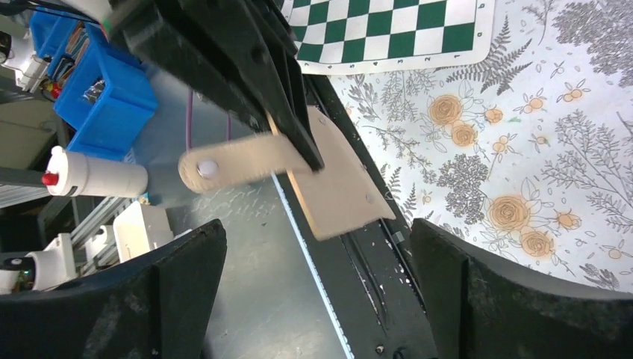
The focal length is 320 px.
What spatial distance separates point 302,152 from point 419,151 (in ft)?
0.887

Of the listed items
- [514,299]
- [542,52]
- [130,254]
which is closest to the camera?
[514,299]

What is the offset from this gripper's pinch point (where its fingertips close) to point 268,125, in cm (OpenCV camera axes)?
(-2.9, -5.2, 3.7)

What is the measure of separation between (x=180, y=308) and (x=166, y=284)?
0.013 metres

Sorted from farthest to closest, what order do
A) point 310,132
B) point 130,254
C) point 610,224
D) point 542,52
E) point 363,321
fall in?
point 130,254 → point 363,321 → point 542,52 → point 610,224 → point 310,132

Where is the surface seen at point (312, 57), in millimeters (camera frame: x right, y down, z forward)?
(-12, -201, 518)

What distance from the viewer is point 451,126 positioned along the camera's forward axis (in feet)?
1.335

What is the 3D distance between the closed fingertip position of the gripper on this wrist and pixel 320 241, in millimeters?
338

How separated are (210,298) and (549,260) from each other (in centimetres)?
36.2

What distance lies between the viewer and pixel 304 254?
493mm

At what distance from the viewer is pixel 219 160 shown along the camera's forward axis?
0.520 ft

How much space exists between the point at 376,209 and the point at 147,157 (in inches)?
26.17

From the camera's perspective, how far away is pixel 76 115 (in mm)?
763

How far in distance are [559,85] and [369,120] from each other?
0.225 metres

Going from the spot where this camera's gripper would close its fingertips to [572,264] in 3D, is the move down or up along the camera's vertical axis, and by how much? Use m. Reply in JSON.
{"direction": "down", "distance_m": 0.066}

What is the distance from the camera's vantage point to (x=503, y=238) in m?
0.365

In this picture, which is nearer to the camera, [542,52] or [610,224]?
[610,224]

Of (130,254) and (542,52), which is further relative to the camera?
(130,254)

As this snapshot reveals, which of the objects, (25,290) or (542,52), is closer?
(542,52)

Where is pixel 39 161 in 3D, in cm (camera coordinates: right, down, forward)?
(-187.3, -14.8, 213.8)

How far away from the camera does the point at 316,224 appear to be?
0.178m

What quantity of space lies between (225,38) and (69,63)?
2.795 ft

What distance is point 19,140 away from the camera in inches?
81.56

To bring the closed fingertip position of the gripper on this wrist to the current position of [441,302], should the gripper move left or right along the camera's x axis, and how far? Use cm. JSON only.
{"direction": "right", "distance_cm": 4.3}

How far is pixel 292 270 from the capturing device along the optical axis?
50.1 cm

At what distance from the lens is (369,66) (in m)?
0.473

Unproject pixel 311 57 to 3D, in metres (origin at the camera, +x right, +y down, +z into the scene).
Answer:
(-0.013, -0.201, 0.518)
